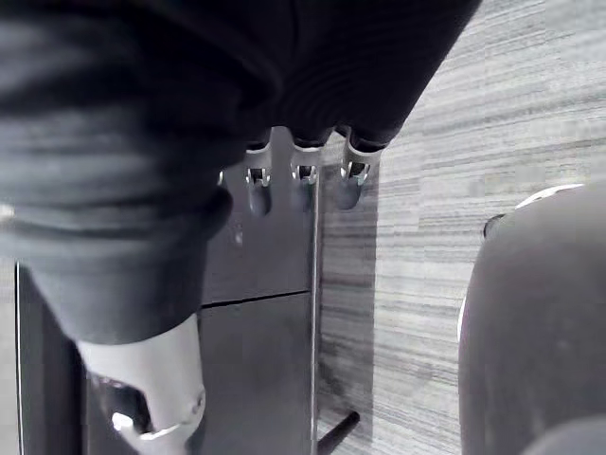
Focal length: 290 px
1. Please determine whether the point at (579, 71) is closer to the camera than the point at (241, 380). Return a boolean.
false
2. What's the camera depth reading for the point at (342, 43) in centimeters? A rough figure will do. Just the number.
5
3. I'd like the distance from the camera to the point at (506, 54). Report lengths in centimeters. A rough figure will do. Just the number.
49
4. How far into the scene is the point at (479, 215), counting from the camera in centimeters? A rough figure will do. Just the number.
52
